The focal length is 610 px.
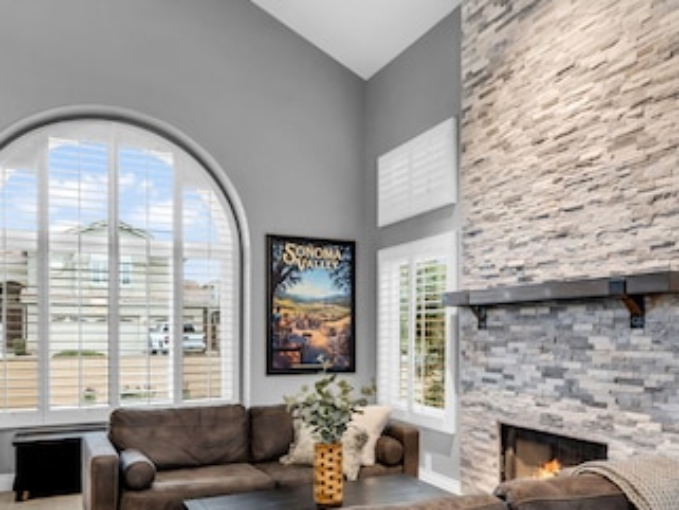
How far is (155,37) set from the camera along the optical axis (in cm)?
603

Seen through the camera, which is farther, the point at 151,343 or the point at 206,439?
the point at 151,343

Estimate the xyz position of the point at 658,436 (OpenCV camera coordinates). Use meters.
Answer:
(1.72, 0.98, 3.04)

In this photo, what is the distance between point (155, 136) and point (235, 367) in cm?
227

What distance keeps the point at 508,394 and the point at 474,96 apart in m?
2.34

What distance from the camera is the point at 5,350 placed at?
534 cm

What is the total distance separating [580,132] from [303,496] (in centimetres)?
276

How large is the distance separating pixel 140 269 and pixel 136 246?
0.70 feet

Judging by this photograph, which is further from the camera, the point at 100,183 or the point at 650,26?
the point at 100,183

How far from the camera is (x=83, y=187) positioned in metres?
5.75

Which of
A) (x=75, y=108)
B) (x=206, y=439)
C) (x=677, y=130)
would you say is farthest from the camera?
(x=75, y=108)

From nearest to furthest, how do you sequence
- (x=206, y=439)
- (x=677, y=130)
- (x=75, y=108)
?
1. (x=677, y=130)
2. (x=206, y=439)
3. (x=75, y=108)

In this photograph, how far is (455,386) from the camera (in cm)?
490

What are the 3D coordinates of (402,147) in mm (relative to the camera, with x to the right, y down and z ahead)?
(621, -982, 5877)

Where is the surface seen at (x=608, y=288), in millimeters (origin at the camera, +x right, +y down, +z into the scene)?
(1493, 191, 3255)

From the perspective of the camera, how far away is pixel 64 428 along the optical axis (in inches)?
211

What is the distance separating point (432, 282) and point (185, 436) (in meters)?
2.45

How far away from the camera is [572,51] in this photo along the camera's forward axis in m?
3.96

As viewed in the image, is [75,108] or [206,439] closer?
[206,439]

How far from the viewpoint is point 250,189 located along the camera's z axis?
6222 millimetres

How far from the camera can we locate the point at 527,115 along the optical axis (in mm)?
4291

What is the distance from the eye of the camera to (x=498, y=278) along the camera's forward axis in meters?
4.45

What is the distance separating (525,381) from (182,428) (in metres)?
2.42
